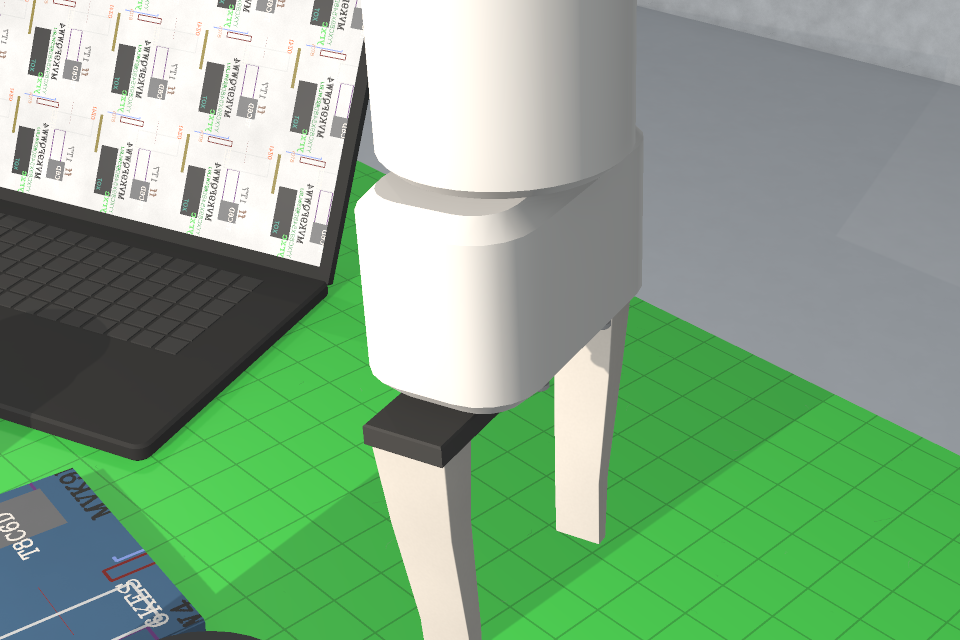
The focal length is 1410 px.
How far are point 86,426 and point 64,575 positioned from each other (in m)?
0.14

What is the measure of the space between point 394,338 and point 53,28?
2.769 ft

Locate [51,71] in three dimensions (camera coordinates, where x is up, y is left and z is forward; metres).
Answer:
(0.191, 0.330, 1.084)

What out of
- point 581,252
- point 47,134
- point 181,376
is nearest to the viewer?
point 581,252

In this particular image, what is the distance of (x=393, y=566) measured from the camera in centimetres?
76.8

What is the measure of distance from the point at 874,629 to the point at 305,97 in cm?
53.7

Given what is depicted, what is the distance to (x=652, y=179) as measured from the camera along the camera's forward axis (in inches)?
111.59

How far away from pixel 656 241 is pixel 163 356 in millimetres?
1770

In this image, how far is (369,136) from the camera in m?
2.96

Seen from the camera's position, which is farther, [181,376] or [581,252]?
[181,376]

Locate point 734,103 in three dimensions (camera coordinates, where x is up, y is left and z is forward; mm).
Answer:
(494, -580, 3212)

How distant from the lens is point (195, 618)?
2.312 ft

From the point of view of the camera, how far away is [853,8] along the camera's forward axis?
3.45 meters

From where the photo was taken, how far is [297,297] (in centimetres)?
99.2

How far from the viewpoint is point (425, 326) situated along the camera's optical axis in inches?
12.69

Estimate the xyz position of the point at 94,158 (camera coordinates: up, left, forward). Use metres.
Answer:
(0.123, 0.294, 1.075)

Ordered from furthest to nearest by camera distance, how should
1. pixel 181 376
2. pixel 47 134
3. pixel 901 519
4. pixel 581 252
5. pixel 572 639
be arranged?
pixel 47 134, pixel 181 376, pixel 901 519, pixel 572 639, pixel 581 252

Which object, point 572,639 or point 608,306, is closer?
point 608,306

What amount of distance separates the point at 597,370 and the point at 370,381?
53.0 cm

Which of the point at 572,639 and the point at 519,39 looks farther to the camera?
the point at 572,639

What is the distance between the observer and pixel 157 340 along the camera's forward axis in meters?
0.93

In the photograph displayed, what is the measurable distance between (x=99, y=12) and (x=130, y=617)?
53.9cm

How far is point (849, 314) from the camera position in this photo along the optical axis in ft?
7.85
